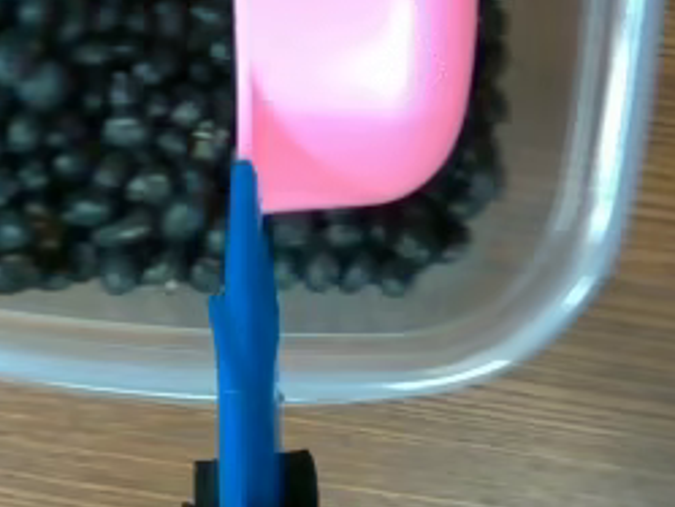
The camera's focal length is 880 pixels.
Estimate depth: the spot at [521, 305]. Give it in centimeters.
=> 15.9
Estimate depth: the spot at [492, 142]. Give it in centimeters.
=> 18.8
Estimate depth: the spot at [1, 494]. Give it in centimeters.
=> 22.2
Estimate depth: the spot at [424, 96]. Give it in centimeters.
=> 12.8
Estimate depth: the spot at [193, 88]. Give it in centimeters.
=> 18.0
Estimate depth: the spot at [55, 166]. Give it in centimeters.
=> 16.7
